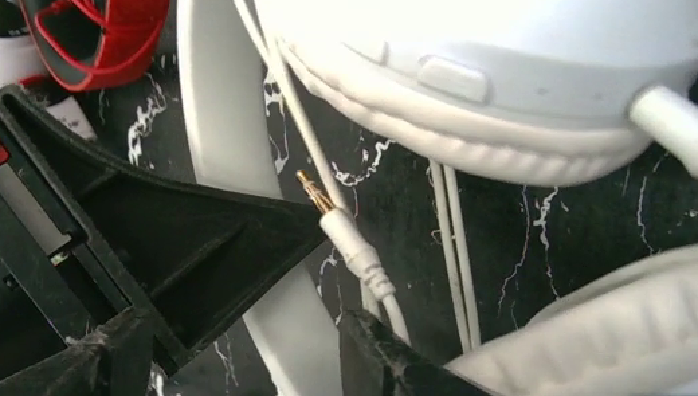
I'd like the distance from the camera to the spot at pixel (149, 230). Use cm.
18.4 cm
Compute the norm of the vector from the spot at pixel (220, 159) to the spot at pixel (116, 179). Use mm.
41 mm
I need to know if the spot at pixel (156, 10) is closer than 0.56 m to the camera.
Yep
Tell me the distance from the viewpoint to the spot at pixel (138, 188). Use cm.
18.5 cm
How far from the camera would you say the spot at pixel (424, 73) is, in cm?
9.4 cm
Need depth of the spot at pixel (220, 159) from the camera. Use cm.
20.8 cm
